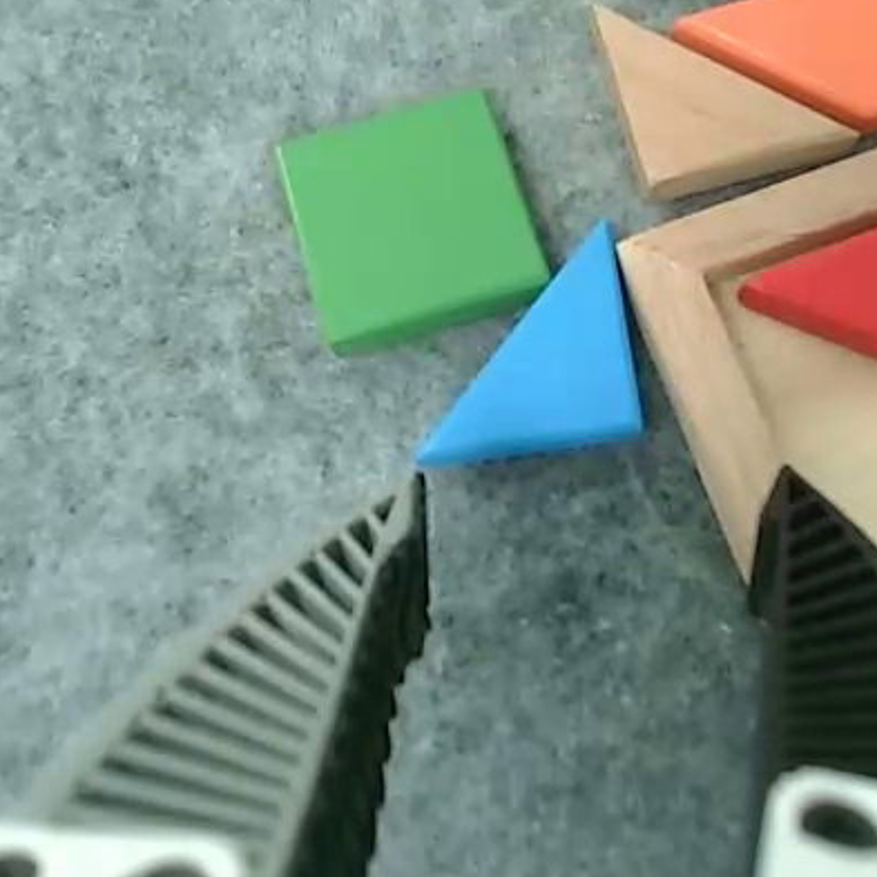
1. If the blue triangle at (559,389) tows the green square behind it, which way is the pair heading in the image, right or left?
right
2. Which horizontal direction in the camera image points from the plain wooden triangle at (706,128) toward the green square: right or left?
left
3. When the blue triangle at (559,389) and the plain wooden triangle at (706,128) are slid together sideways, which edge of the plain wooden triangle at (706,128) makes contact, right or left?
left
